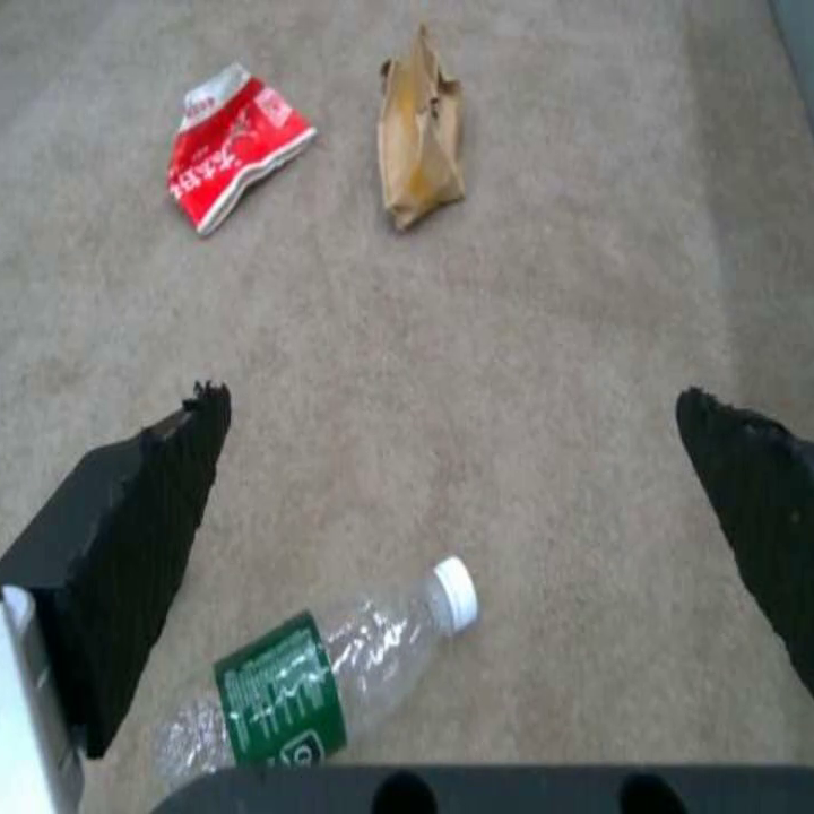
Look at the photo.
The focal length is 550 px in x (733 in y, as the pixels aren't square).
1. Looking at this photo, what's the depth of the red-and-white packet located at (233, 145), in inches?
From where the picture was taken, the red-and-white packet located at (233, 145) is about 22.7 inches away.
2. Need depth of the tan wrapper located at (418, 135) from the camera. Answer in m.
The tan wrapper located at (418, 135) has a depth from the camera of 0.514 metres.
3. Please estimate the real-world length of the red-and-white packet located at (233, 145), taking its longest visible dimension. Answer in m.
Measured end to end, the red-and-white packet located at (233, 145) is approximately 0.150 metres.
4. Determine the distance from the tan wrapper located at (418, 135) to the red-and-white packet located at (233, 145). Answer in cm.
The direct distance between the tan wrapper located at (418, 135) and the red-and-white packet located at (233, 145) works out to 20.4 centimetres.
